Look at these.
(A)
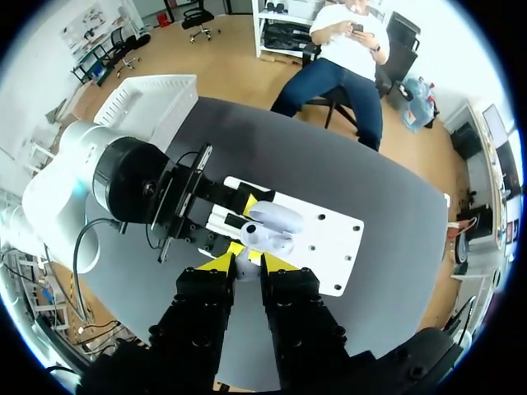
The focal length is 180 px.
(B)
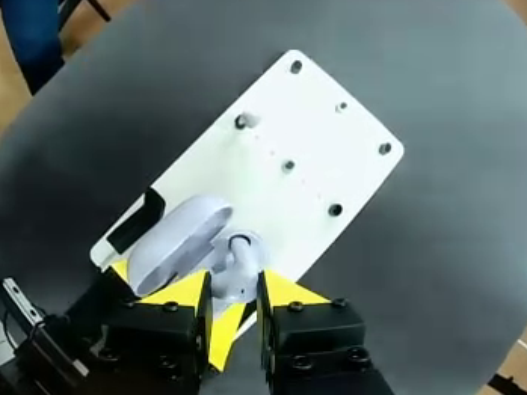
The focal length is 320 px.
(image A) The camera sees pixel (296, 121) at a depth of 381 mm.
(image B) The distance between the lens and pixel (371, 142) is 304 mm.
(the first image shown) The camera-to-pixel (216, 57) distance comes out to 1573 mm.
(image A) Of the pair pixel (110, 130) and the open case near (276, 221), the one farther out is pixel (110, 130).
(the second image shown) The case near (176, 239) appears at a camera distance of 120 mm.
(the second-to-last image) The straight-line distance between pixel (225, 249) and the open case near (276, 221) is 54 mm.
